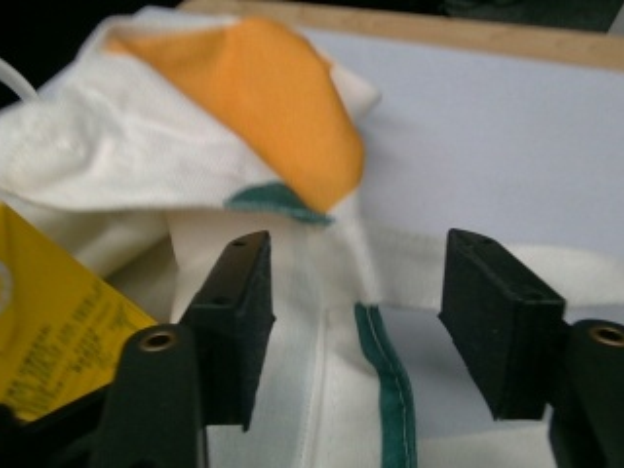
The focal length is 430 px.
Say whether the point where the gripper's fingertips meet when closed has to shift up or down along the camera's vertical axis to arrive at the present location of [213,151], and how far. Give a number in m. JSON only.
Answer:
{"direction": "up", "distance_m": 0.036}

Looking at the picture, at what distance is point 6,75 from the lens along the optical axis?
0.23m

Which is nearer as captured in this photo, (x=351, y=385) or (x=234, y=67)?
(x=351, y=385)

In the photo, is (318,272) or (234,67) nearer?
(318,272)

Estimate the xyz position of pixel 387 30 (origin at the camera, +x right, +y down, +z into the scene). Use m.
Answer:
(0.056, -0.152, 0.314)

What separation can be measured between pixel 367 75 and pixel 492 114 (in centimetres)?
8.4

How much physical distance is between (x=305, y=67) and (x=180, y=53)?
59mm

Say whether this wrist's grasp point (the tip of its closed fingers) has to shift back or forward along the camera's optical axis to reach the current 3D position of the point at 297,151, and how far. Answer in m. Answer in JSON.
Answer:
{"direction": "forward", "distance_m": 0.046}

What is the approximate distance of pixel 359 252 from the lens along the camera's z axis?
0.371 feet

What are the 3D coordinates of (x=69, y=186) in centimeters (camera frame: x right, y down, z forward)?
(-7.9, -1.6, 13.9)

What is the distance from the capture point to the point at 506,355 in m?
0.07

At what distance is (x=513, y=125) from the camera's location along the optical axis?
0.709 ft

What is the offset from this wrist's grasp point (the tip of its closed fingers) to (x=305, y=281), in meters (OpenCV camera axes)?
(-0.014, 0.009, 0.025)

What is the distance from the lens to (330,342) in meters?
0.12

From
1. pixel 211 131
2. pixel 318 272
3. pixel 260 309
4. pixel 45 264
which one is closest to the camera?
pixel 260 309

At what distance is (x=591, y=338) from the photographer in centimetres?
6.5

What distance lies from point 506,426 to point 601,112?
0.16 meters

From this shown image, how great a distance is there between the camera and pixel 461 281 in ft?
0.29

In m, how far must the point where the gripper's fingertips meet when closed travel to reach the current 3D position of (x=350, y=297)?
0.01

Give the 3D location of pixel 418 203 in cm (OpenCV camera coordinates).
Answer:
(5.1, -1.4, 20.2)

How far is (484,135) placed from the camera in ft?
0.71

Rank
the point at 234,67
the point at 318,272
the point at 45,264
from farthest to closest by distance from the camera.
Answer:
1. the point at 234,67
2. the point at 318,272
3. the point at 45,264

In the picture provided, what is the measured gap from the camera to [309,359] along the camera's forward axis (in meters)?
0.12

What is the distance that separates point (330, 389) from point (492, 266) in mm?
62

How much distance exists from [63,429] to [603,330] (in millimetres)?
84

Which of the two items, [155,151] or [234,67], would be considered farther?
[234,67]

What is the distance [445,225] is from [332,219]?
0.306 feet
